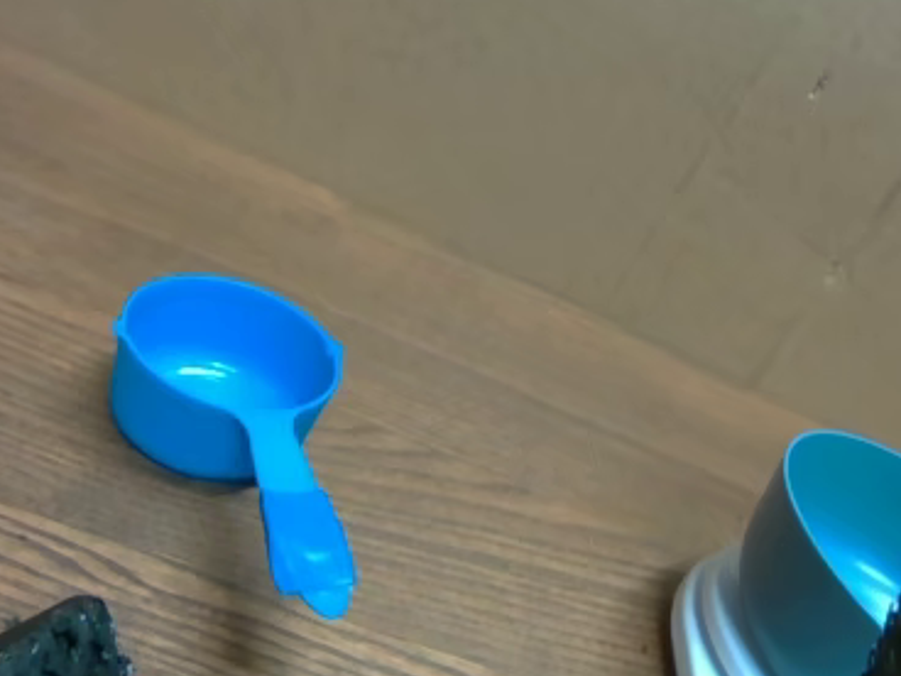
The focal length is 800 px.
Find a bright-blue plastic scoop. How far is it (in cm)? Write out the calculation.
Position in the image: (228, 358)
Endpoints: (213, 478), (338, 351)
Size in the image = √((338 − 213)² + (478 − 351)²) = 178 px
Real size ≈ 7.5 cm
Depth = focal length × real size ÷ size in the image = 800 × 7.5 ÷ 178 = 33.7 cm
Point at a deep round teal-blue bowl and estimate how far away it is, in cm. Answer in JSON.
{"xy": [865, 527], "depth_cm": 40.3}
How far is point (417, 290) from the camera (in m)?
0.53
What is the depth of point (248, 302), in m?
0.35
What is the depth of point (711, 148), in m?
0.58
